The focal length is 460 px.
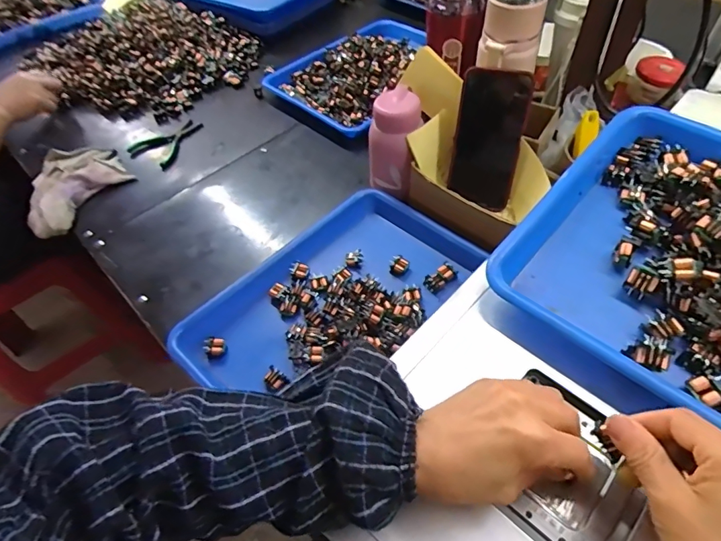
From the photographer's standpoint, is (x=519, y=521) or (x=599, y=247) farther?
(x=599, y=247)

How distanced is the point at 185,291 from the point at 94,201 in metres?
0.244

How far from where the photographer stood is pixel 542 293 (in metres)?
0.363

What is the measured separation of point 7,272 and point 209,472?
888 millimetres

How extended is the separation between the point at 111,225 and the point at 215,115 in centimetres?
29.3

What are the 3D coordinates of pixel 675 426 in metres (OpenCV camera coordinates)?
(0.170, 0.084, 0.246)

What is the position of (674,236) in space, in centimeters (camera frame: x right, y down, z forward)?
(24.9, -2.7, 36.3)

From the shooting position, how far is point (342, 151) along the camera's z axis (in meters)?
0.730

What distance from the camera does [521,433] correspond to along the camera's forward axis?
0.237 m

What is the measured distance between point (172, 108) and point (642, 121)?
29.22 inches

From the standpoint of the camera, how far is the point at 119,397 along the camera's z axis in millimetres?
270

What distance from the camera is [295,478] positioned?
0.815 ft

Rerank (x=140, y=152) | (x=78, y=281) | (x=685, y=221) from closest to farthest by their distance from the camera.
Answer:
(x=685, y=221), (x=140, y=152), (x=78, y=281)

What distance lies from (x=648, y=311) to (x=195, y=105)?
0.796m

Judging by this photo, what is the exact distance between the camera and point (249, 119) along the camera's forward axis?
0.809 meters

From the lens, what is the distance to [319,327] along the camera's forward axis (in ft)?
1.661

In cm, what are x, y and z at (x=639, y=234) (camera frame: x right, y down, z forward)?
(22.3, -2.9, 36.5)

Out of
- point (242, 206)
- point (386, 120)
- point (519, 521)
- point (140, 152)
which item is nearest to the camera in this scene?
point (519, 521)

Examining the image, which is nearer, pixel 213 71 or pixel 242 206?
pixel 242 206

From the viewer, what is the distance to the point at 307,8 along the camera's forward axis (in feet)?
3.250

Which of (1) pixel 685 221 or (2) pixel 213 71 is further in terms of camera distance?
(2) pixel 213 71

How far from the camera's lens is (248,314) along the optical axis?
1.754 feet

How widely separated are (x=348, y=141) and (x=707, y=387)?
1.930 feet
